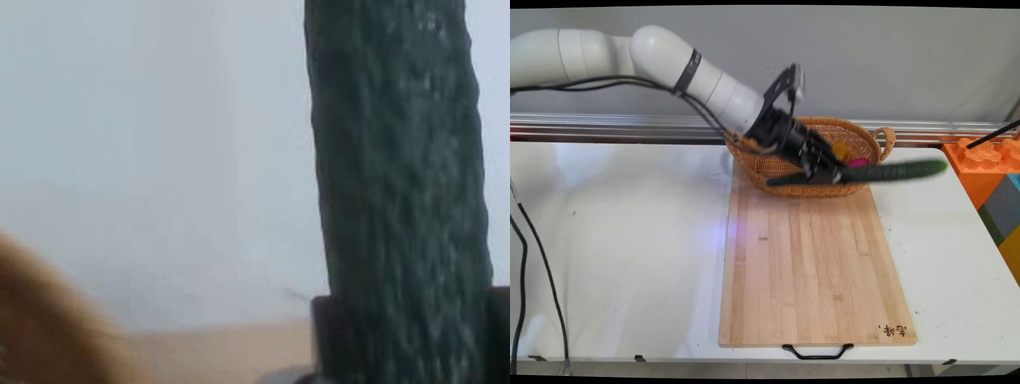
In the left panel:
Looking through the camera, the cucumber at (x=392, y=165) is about 157 millimetres away.
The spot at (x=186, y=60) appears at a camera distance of 506 millimetres.
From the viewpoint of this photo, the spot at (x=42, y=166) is 458 millimetres away.
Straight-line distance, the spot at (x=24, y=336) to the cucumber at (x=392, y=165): 218 millimetres.
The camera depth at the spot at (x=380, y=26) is 160 millimetres.
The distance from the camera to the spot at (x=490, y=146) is 472 millimetres.
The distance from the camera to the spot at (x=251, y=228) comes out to 439 millimetres.
